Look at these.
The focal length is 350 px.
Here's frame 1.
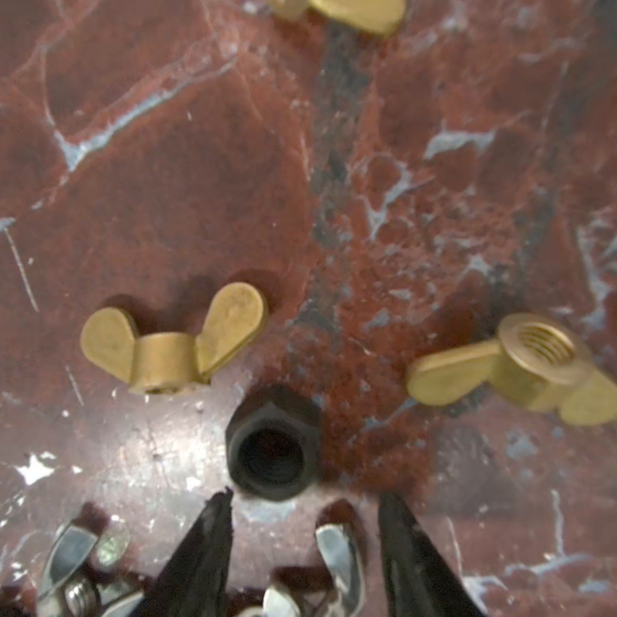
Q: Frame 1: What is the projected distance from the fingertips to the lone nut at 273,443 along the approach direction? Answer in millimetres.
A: 6mm
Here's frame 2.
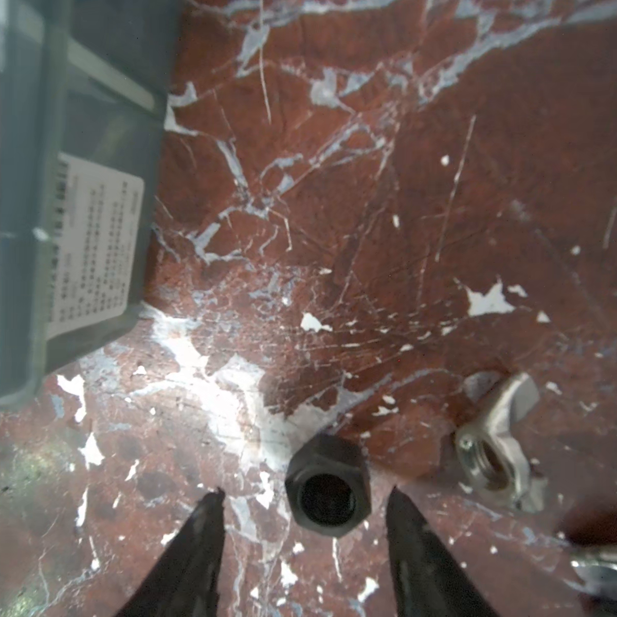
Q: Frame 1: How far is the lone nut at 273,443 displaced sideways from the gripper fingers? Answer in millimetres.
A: 6mm to the left
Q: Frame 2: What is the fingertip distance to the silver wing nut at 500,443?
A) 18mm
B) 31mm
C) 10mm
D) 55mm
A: D) 55mm
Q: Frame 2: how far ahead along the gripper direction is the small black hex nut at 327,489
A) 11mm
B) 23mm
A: A) 11mm
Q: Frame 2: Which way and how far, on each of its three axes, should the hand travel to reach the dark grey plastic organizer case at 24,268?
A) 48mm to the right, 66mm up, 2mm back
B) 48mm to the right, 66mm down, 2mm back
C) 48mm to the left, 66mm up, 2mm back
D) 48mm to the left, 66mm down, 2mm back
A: C) 48mm to the left, 66mm up, 2mm back
